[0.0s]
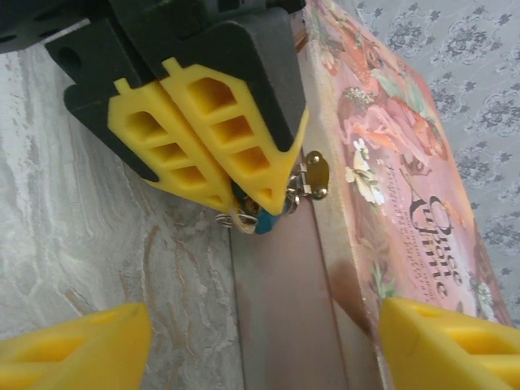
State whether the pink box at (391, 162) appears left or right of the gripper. Right for the pink box at (391, 162).
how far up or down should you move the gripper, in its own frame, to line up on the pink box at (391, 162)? 12 millimetres up in the wrist view.
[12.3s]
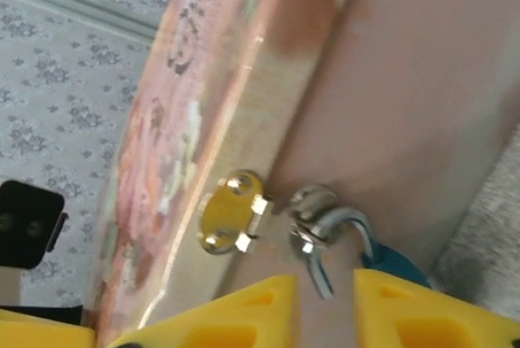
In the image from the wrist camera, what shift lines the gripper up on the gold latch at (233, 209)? 21 millimetres to the left and 10 millimetres up, roughly.
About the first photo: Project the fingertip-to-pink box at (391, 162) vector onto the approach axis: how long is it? 100 millimetres more.
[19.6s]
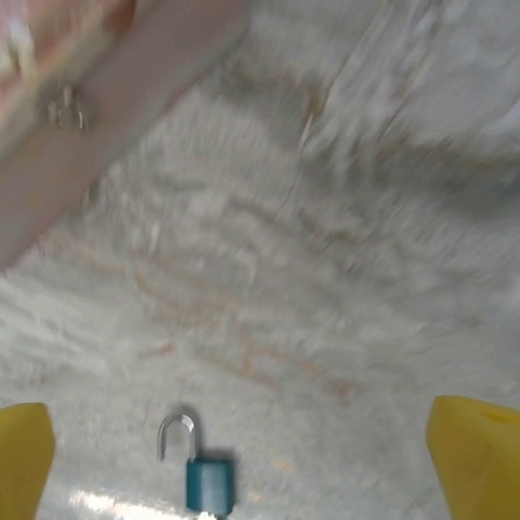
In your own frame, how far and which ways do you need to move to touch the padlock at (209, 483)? That's 14 millimetres to the left, 120 millimetres down and 74 millimetres forward.
